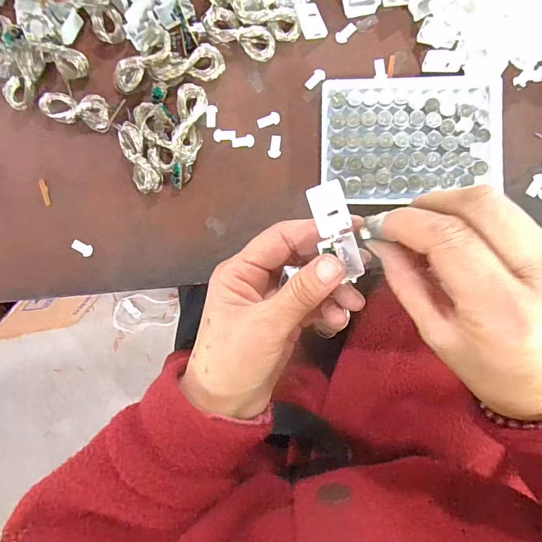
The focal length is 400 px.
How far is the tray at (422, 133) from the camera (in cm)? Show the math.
Endpoints: (321, 140), (502, 140)
Real size ≈ 13.4 cm
Apparent size = 502 - 321 = 181 px
Depth = focal length * real size / apparent size = 400 * 13.4 / 181 = 29.6 cm
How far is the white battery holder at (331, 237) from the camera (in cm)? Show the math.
Endpoints: (321, 183), (348, 282)
Real size ≈ 5.7 cm
Apparent size = sqrt((348 - 321)^2 + (282 - 183)^2) = 103 px
Depth = focal length * real size / apparent size = 400 * 5.7 / 103 = 22.1 cm
